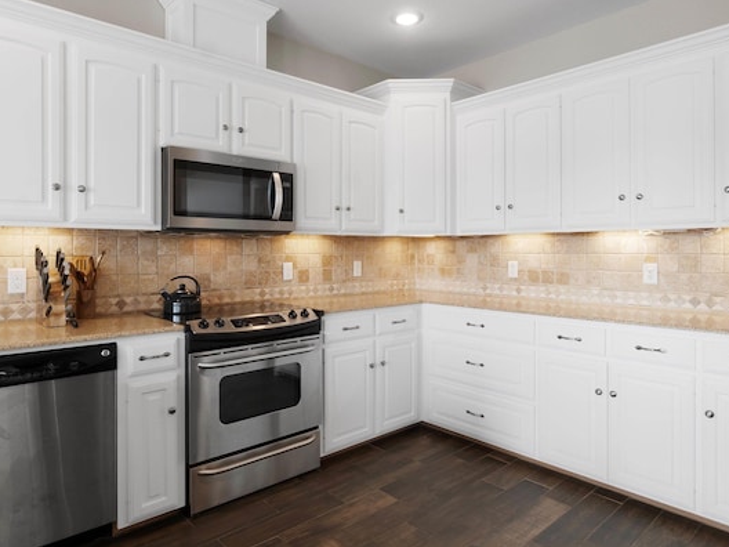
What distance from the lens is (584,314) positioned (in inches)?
112

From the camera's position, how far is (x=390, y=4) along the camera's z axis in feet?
10.0

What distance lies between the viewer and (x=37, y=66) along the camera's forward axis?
2.23m

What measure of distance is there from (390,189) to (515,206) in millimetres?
933

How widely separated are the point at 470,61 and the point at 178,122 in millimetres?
2456

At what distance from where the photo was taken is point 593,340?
107 inches

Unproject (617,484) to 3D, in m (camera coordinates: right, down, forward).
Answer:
(1.34, 1.11, 2.63)

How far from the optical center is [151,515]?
236cm

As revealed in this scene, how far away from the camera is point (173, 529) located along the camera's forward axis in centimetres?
235

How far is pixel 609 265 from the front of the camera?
3209 millimetres

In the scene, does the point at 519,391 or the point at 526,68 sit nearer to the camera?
the point at 519,391

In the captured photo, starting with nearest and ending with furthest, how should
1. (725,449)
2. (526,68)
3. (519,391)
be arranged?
(725,449)
(519,391)
(526,68)

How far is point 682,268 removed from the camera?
289cm

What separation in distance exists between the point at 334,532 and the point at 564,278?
2.23 m

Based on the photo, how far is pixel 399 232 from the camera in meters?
3.71

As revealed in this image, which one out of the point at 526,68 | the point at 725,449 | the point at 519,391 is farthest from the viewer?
the point at 526,68

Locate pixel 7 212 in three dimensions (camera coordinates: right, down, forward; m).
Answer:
(-1.55, -0.27, 2.19)

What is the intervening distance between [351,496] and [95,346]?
148cm

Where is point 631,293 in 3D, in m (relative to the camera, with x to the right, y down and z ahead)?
(1.69, 0.12, 3.11)

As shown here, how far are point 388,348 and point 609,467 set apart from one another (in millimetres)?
1458

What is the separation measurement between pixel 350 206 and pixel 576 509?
7.42ft

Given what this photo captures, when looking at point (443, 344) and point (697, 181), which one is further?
point (443, 344)

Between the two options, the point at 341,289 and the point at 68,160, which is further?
the point at 341,289
